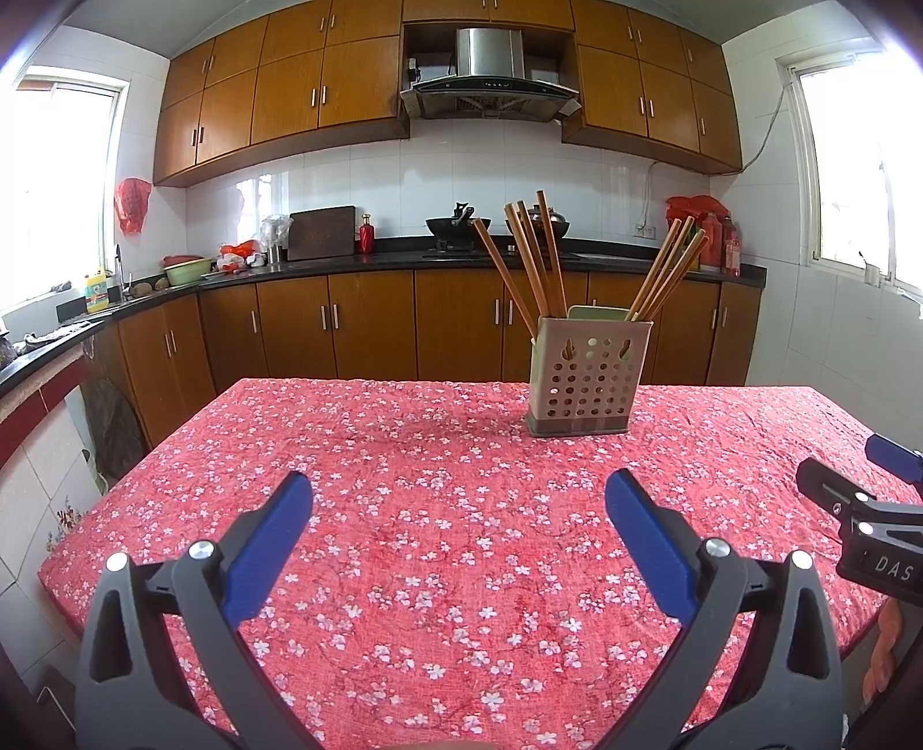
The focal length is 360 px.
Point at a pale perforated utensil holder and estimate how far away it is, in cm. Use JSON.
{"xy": [588, 355], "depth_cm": 37.7}
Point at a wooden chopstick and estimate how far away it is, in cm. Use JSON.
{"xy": [526, 251], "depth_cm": 31.6}
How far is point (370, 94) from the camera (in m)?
1.304
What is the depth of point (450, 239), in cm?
163.5
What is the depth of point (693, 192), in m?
1.799
